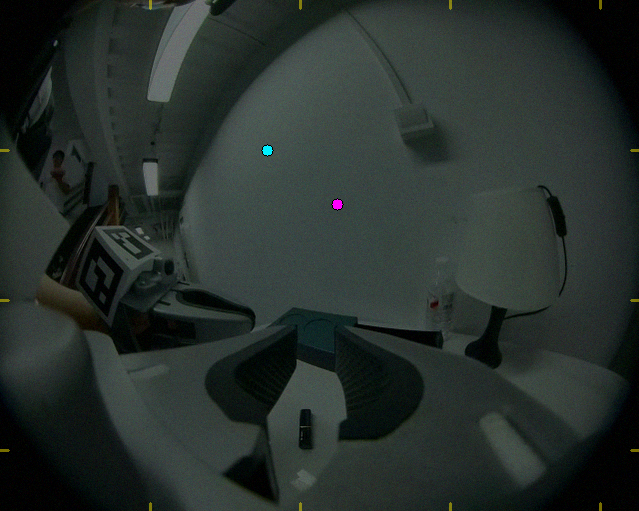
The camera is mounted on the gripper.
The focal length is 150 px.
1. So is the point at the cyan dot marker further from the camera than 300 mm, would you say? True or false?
True.
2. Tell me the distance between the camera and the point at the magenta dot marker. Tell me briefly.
It's 474 mm away.
